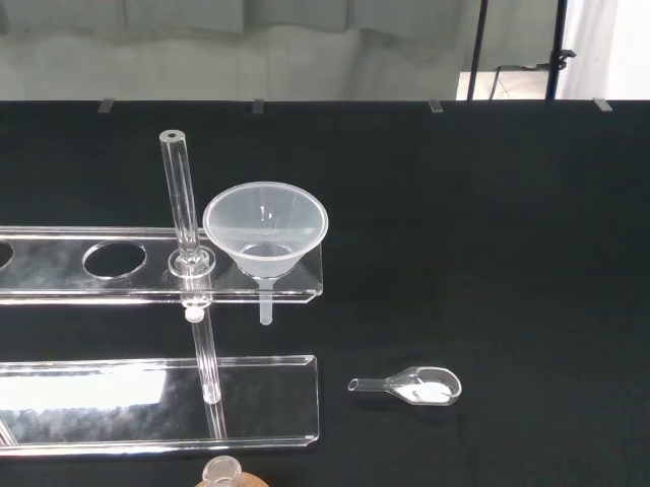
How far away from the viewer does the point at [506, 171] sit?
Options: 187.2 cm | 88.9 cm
88.9 cm
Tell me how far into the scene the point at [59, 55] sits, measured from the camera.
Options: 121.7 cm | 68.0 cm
121.7 cm
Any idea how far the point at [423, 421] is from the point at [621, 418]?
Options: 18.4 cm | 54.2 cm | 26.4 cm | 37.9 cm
18.4 cm
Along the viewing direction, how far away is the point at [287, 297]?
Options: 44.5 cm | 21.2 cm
44.5 cm
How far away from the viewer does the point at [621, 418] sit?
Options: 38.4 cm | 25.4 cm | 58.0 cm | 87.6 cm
58.0 cm
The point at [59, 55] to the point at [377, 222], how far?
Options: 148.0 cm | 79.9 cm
79.9 cm
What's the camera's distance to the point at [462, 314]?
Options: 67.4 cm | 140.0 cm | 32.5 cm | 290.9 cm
67.4 cm
